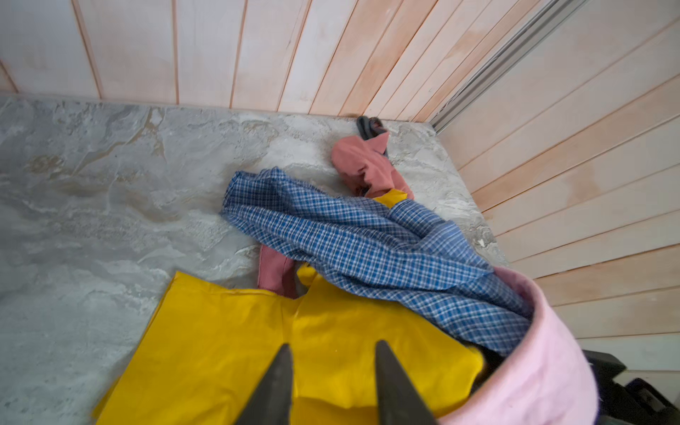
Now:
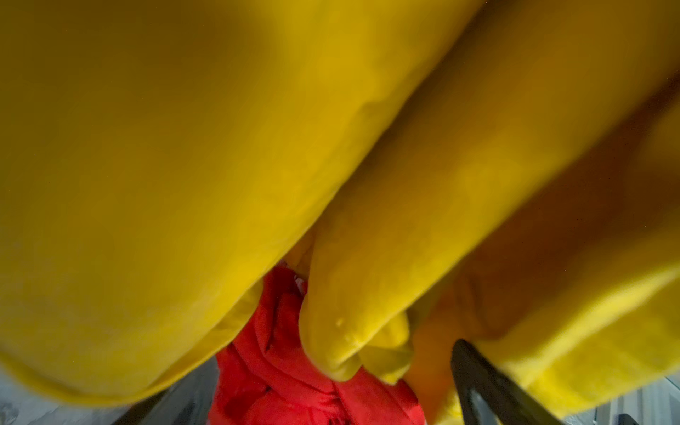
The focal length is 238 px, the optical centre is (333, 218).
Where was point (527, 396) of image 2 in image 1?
moved
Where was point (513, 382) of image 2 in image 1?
moved
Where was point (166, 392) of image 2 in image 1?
moved
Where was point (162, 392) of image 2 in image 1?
moved
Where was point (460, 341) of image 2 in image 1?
moved
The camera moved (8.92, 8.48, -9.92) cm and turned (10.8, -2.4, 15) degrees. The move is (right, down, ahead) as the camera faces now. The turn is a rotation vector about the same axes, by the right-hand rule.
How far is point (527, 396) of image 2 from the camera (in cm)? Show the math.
Same point in image 1: it moved, so can't triangulate
Estimated depth ~ 6.4 cm
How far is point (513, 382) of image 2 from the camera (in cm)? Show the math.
Same point in image 1: it moved, so can't triangulate
Estimated depth ~ 7.0 cm
